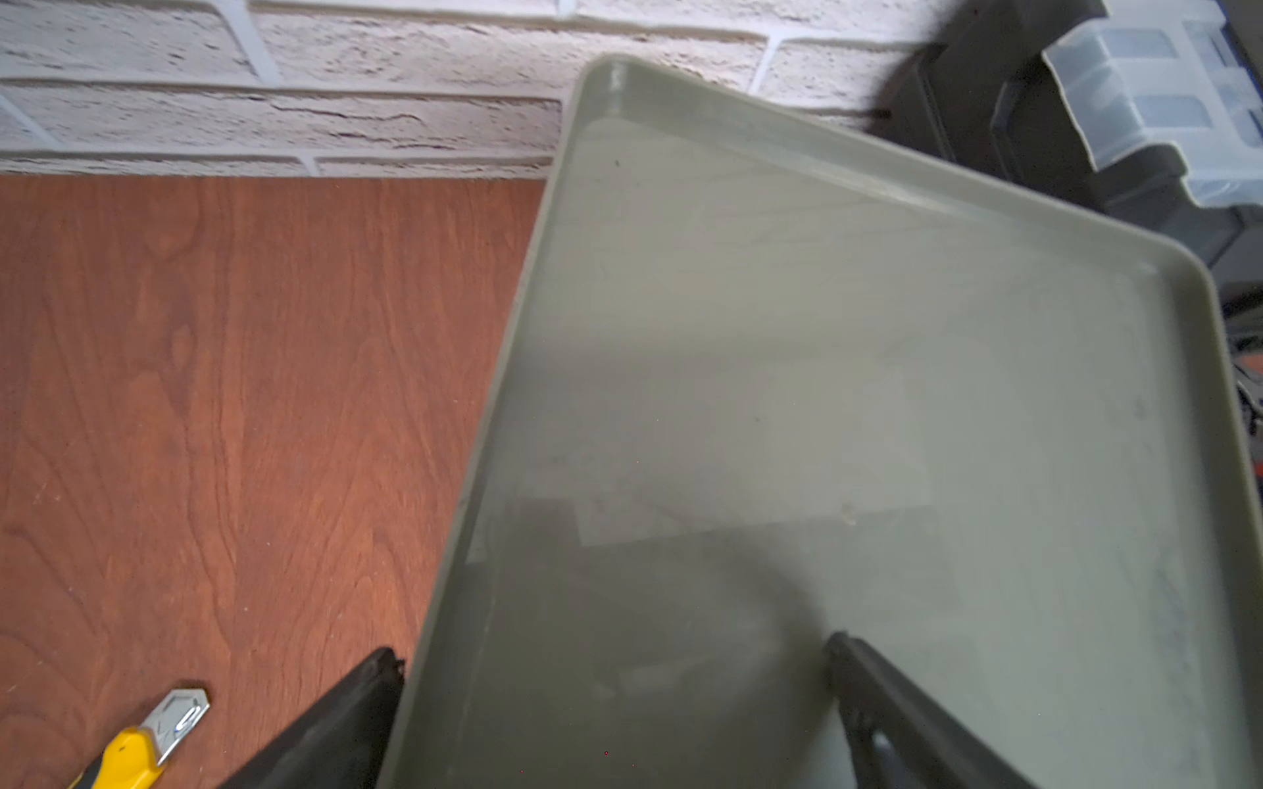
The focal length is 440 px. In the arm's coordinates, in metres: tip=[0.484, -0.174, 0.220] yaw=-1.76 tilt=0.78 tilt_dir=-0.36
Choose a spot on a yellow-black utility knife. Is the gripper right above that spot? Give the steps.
Yellow-black utility knife: pixel (129, 763)
Going straight down, the gripper lands at: (622, 657)
Offset right in the picture ≈ -0.220 m
Offset up in the picture ≈ -0.075 m
Picture right, in the arm's axes = (cos(yaw), sin(yaw)) = (cos(-1.76), sin(-1.76)) = (-0.188, -0.982)
Picture up, in the arm's axes = (-sin(yaw), cos(yaw)) = (0.982, -0.188)
Move = offset right · picture right + offset up · picture up = -0.220 · (-0.188, -0.982) + (-0.075) · (0.982, -0.188) = (-0.032, 0.230) m
New position = tip + move = (0.484, -0.174) + (-0.032, 0.230) = (0.452, 0.056) m
Length of the move = √((-0.032)² + 0.230²) = 0.232 m
Lined up (within 0.02 m)? 0.232 ≥ 0.02, so no
